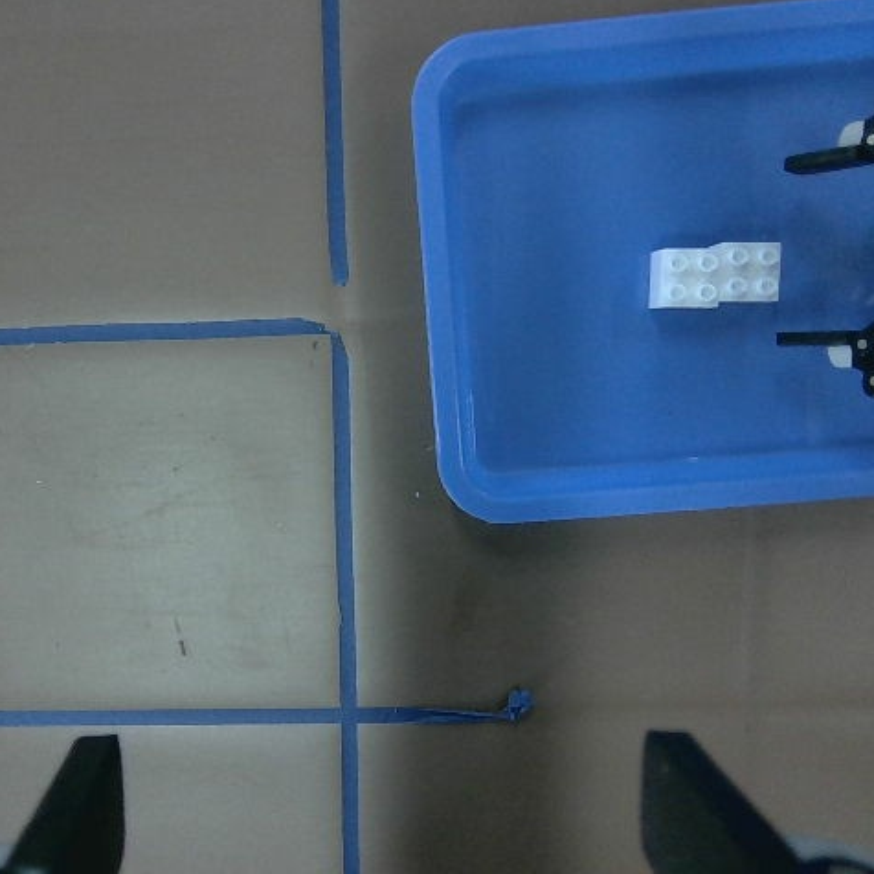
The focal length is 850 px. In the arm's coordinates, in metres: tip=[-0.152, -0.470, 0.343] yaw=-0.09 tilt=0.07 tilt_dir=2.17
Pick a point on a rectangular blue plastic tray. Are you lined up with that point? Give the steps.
Rectangular blue plastic tray: pixel (582, 147)
Where the gripper would land: (371, 496)
Error right in the image ≈ 0.123 m
Error up in the image ≈ 0.198 m
Image right, in the arm's axes = (cos(yaw), sin(yaw)) = (cos(-0.09), sin(-0.09)) = (0.996, -0.090)
Image up, in the arm's axes = (-sin(yaw), cos(yaw)) = (0.090, 0.996)
Move = error right × image right + error up × image up = 0.123 × (0.996, -0.090) + 0.198 × (0.090, 0.996) = (0.140, 0.186) m
Target = tip + move = (-0.152, -0.470) + (0.140, 0.186) = (-0.012, -0.284) m
Length of the move = √(0.140² + 0.186²) = 0.233 m
Lined up (within 0.02 m)? 0.233 ≥ 0.02, so no
